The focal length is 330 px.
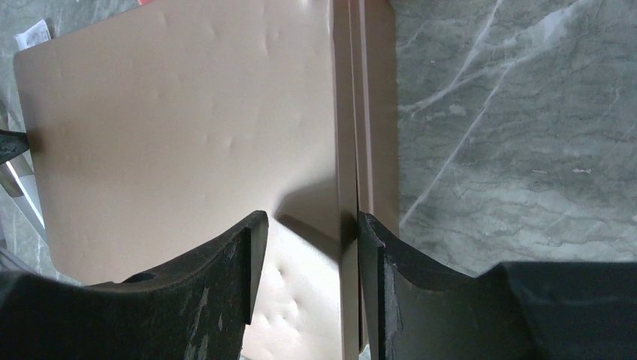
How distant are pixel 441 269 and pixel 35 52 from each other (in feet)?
1.100

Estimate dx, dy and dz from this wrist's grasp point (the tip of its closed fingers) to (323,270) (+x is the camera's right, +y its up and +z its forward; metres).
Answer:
(0.005, -0.024, 0.003)

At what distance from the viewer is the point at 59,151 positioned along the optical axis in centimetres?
26.4

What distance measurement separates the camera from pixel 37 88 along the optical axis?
0.867 feet

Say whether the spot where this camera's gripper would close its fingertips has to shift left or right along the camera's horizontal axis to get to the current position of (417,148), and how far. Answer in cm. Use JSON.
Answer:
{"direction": "right", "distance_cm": 6.2}

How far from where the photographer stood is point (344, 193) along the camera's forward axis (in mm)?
144

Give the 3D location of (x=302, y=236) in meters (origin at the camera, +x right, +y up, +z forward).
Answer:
(-0.010, -0.027, 0.154)

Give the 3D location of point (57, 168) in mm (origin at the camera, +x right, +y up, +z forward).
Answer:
(-224, 9, 270)

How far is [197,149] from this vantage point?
181 mm

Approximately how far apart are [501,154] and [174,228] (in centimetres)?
19.6

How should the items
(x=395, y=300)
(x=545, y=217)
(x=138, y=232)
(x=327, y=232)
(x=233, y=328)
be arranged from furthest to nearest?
1. (x=138, y=232)
2. (x=545, y=217)
3. (x=327, y=232)
4. (x=233, y=328)
5. (x=395, y=300)

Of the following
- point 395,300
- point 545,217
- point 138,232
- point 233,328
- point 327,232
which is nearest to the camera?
point 395,300

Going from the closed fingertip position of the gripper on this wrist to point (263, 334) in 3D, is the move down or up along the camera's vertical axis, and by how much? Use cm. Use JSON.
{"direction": "down", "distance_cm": 6.6}

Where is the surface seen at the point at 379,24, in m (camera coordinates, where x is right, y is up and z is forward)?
(0.028, 0.078, 0.165)

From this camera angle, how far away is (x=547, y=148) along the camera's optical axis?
16.4 cm

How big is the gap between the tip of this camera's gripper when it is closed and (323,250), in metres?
0.016

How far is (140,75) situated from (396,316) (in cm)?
20.0

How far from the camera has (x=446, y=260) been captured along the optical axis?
20.3 centimetres

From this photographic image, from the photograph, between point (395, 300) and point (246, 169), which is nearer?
point (395, 300)

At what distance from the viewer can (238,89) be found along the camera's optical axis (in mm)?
159

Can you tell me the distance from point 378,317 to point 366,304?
2.4 cm

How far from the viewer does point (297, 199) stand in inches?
6.00

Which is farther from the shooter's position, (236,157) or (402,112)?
(402,112)

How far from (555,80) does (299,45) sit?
125 millimetres

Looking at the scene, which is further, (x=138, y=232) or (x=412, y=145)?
(x=138, y=232)

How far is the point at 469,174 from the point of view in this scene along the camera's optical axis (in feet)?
0.608

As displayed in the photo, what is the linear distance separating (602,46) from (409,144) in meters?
0.099
